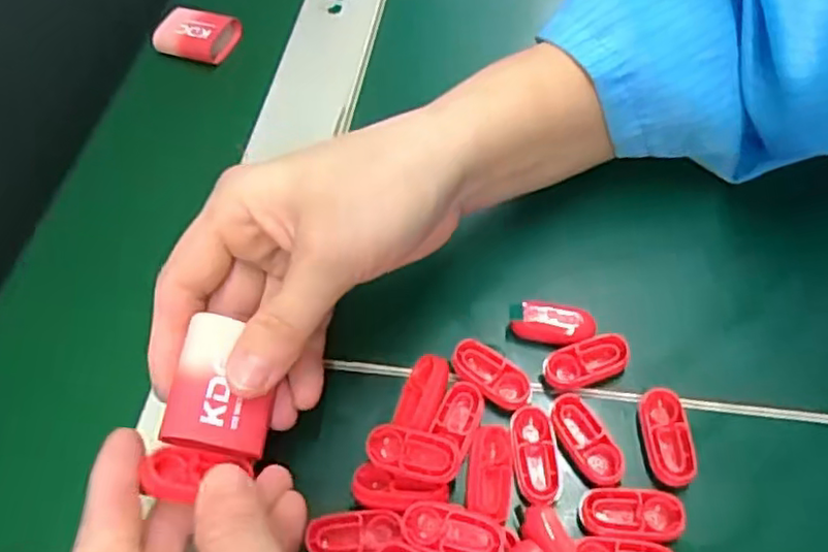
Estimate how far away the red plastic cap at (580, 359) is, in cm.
25.8
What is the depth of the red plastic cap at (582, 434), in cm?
24.2
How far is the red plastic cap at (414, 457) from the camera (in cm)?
23.3
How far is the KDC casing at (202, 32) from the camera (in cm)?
39.6
